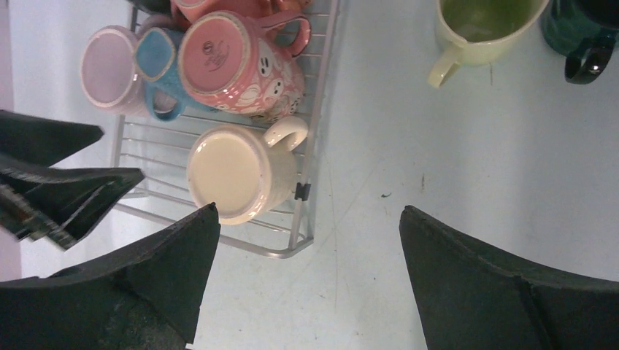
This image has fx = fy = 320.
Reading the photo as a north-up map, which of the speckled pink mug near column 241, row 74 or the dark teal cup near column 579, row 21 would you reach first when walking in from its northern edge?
the dark teal cup
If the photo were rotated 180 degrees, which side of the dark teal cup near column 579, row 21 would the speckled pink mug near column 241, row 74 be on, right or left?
right
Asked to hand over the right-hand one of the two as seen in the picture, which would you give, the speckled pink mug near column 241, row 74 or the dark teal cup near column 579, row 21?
the dark teal cup
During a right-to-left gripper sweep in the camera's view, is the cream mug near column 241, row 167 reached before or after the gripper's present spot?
after
